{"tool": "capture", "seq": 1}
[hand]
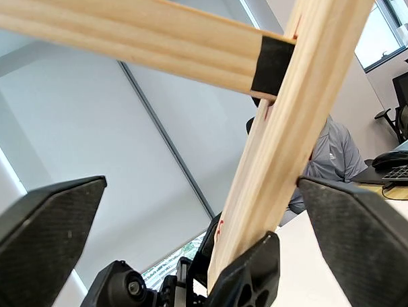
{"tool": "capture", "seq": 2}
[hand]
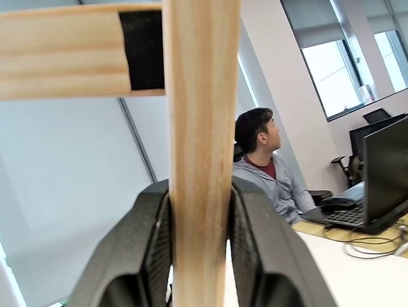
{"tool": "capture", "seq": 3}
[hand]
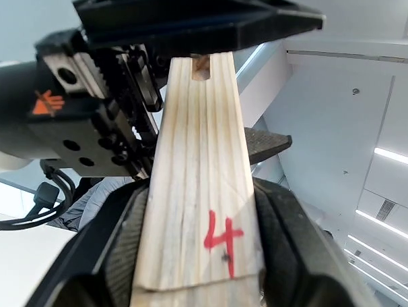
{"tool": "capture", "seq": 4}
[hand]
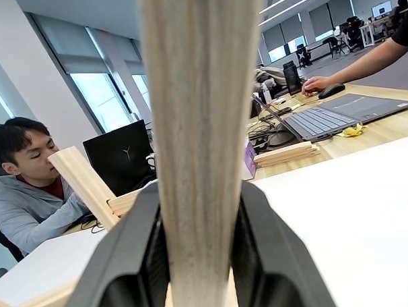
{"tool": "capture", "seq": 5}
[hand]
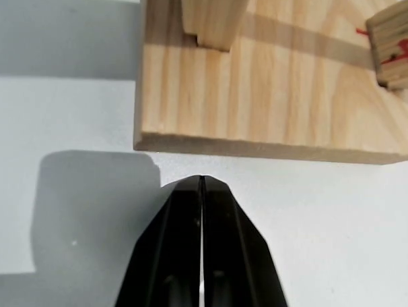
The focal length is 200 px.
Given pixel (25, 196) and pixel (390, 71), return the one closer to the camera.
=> Pixel (25, 196)
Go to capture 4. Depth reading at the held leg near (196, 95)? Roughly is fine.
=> 53 mm
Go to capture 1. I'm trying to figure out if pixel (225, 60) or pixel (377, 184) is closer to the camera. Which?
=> Pixel (225, 60)
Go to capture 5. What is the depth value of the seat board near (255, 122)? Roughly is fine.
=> 92 mm
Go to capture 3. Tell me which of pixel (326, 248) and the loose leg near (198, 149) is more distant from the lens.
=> The loose leg near (198, 149)
